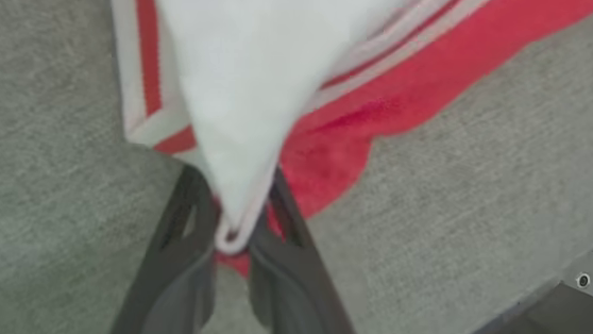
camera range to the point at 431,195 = 11.9 cm
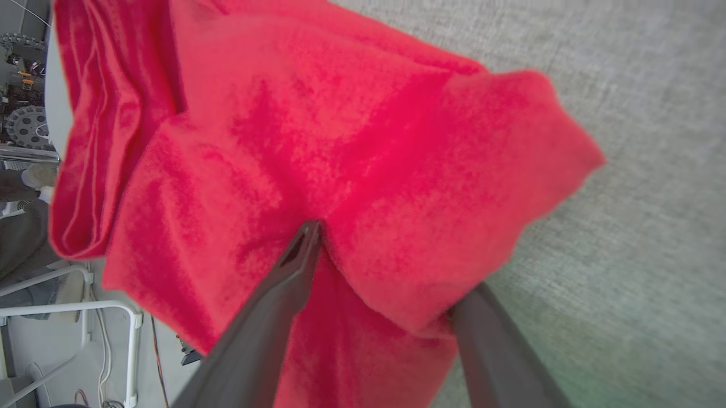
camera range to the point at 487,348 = 6.5 cm
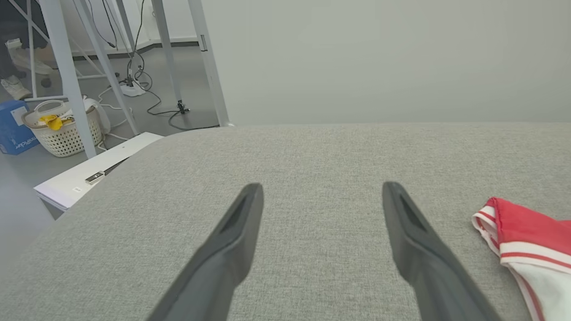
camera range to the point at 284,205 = 28.2 cm
